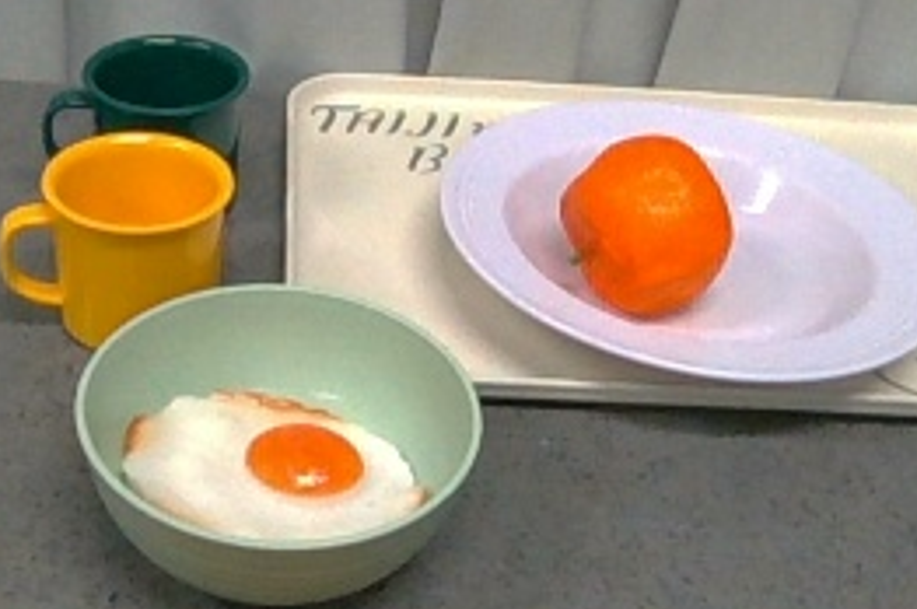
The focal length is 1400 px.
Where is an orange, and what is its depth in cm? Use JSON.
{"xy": [649, 218], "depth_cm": 57.2}
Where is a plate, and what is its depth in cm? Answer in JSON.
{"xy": [845, 288], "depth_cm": 62.9}
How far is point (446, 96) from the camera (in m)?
0.752
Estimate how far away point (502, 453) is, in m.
0.534
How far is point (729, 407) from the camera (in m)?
0.567
